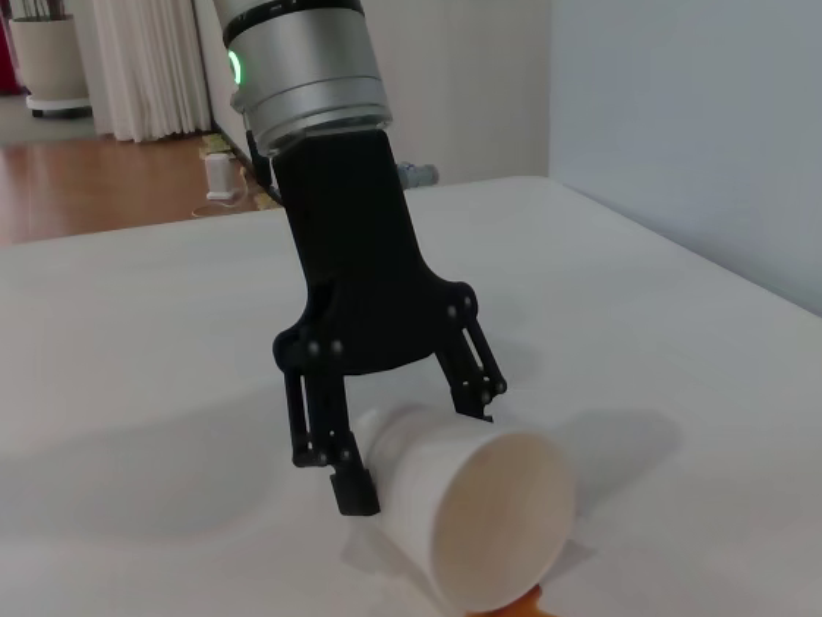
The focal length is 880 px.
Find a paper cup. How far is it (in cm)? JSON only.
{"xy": [495, 545], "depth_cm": 31.4}
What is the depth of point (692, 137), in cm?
63.4
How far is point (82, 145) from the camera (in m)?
3.10
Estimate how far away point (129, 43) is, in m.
3.02
